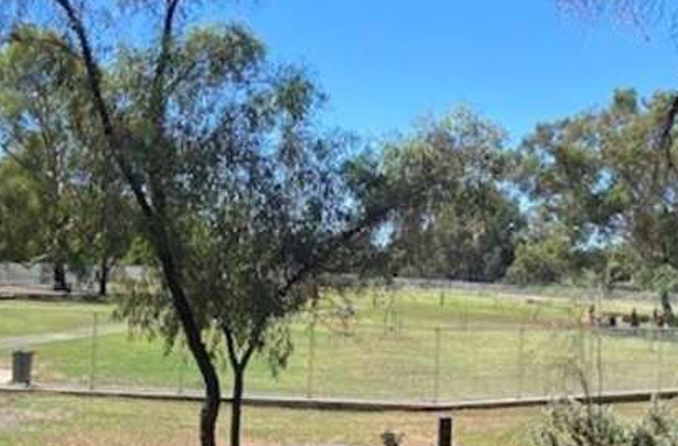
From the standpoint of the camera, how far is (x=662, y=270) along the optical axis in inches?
576

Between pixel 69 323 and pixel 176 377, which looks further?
pixel 69 323

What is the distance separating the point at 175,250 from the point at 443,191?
3008 mm

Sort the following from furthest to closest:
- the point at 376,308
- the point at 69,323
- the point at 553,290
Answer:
the point at 69,323, the point at 553,290, the point at 376,308

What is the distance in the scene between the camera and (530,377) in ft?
100

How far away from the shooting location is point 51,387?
83.2 feet

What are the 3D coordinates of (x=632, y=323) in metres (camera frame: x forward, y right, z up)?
(48.81, 11.86, -4.05)

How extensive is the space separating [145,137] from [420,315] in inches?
2085

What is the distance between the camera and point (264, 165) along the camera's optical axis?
1252 cm

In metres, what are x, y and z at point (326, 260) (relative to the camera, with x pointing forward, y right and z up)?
(13.02, -0.14, -0.41)

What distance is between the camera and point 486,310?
7340 cm

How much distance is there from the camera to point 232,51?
1221cm

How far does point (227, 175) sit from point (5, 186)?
215 feet

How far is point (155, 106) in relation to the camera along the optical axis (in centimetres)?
1196

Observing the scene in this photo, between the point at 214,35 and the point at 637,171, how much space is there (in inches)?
192

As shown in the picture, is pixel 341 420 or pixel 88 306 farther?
pixel 88 306

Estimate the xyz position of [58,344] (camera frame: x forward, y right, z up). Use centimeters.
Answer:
(3794, -895, -388)

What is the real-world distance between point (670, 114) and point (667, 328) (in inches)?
566

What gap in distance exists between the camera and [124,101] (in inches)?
479

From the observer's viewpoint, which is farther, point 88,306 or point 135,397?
point 88,306

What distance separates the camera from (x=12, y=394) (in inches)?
948

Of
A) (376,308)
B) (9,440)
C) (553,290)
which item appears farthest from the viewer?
(553,290)

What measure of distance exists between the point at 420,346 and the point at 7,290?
40.7m
